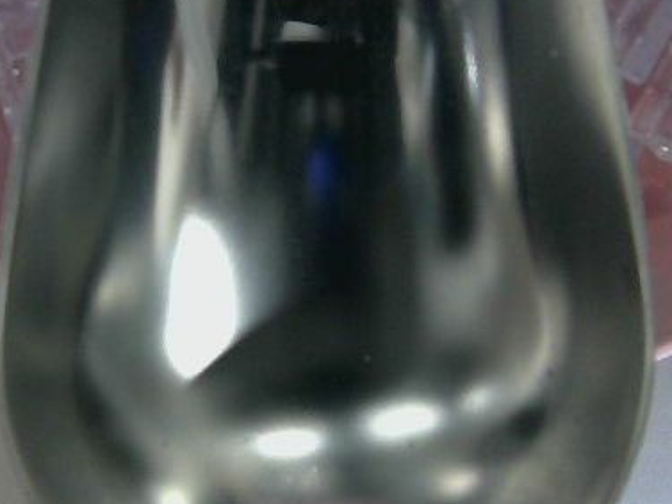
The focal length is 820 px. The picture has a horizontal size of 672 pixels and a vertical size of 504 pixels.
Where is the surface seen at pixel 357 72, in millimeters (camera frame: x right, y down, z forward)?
(3, -27, 125)

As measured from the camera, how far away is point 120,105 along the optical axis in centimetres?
12.3

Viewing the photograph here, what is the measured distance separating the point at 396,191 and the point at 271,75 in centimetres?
2.6

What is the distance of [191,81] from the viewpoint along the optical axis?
12.4cm

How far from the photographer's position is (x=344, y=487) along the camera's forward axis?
0.125 m

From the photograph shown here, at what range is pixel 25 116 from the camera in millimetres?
124

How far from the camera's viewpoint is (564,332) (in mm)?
135

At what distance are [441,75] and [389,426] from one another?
5.4cm

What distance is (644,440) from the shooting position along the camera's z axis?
1.069 feet

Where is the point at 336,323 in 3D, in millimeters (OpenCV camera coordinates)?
(0, 11, 126)

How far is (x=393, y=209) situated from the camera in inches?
4.97

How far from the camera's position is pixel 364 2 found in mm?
125

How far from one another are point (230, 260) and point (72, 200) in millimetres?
26

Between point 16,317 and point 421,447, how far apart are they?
6.5cm

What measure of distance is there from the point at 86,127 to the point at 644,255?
0.091m

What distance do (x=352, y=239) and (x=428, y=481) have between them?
0.128ft

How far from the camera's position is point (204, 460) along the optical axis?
0.123m

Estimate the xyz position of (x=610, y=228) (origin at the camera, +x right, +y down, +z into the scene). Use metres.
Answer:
(0.043, -0.004, 0.137)
